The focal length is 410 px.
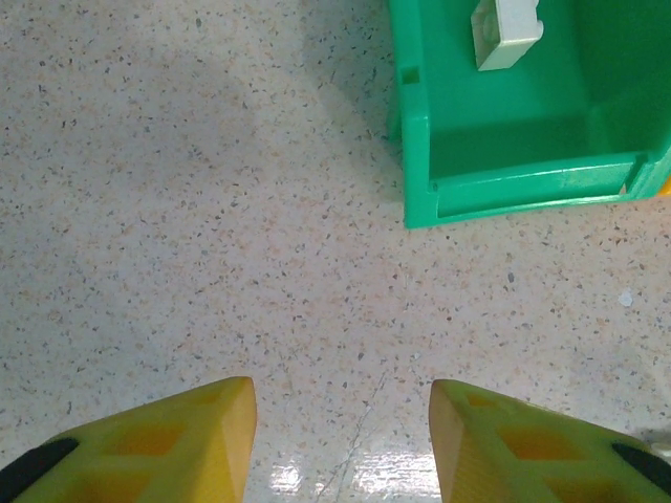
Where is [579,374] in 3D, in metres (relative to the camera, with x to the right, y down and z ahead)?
(0.135, 0.069, 0.225)

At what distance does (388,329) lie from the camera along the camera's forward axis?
0.758 ft

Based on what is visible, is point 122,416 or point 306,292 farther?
point 306,292

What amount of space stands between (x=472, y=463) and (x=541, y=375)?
0.19 meters

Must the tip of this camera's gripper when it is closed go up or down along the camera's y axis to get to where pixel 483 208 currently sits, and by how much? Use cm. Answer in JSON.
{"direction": "up", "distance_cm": 5.5}

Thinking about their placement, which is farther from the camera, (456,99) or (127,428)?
(456,99)

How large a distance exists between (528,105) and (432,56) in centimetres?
6.0

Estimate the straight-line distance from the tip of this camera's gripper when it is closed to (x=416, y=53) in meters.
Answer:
0.13

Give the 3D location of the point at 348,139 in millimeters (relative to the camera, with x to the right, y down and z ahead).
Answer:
(8, -63, 233)

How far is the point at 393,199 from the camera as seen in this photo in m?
0.23

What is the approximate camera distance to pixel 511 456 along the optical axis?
59mm

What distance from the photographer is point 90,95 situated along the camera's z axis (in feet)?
0.80

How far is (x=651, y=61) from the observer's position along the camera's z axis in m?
0.17

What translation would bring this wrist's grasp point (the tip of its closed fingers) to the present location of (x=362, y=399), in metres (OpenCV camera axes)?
(0.014, 0.050, 0.139)

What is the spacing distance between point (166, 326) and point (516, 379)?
0.20 metres

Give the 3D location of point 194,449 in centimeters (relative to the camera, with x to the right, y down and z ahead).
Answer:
(-2.1, 3.0, 6.1)

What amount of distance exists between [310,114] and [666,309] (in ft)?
0.74

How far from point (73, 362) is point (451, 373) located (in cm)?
22.2

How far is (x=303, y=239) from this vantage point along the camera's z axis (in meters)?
0.23

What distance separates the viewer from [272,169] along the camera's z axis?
23.6 centimetres

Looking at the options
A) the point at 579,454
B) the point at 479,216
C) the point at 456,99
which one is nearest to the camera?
the point at 579,454

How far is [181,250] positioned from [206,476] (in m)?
0.19

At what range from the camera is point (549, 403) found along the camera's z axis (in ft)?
0.74

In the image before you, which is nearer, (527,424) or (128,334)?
(527,424)

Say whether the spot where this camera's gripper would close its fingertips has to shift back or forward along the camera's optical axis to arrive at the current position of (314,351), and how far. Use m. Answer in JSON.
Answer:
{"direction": "forward", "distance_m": 0.140}

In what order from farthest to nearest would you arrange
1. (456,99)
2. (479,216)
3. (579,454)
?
(456,99) > (479,216) > (579,454)

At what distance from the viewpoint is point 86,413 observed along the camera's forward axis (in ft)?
0.79
